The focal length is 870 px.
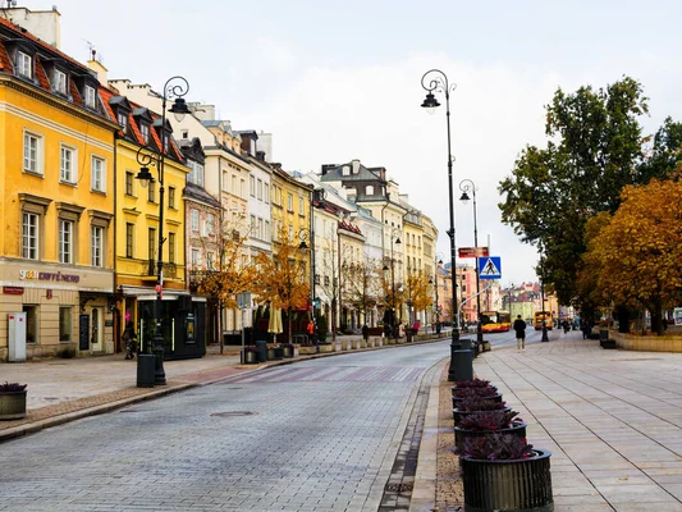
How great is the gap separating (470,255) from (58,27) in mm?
29246

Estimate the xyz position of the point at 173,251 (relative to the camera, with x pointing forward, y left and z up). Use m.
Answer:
(51.57, 9.89, 0.26)

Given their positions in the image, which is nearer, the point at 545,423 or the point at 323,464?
the point at 323,464

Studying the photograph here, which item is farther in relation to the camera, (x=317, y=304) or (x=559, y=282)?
(x=317, y=304)

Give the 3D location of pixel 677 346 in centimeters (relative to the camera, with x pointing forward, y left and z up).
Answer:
(3578, -1385, -371)

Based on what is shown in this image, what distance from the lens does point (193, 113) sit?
66923 mm

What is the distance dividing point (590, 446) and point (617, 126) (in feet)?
139

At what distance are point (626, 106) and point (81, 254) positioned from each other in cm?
3158

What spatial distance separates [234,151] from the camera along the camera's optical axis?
63.8 m

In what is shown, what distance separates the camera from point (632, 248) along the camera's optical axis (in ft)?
125

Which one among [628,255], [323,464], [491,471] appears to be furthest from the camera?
[628,255]

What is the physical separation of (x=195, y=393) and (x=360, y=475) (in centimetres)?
1299

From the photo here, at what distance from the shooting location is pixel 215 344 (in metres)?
57.8

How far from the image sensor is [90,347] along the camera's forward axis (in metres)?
41.5

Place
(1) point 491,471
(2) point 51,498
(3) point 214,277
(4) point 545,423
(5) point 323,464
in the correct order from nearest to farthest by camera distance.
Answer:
1. (1) point 491,471
2. (2) point 51,498
3. (5) point 323,464
4. (4) point 545,423
5. (3) point 214,277

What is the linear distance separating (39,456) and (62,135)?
2972 cm

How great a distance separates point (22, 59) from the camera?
36.3m

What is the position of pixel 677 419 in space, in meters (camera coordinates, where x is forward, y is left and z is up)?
(13.01, -5.03, -2.44)

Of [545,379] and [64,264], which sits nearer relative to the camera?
[545,379]

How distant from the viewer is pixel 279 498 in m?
8.51

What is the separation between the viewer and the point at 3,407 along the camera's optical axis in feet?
50.3

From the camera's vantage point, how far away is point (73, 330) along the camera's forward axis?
130 feet

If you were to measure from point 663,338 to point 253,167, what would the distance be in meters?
37.9
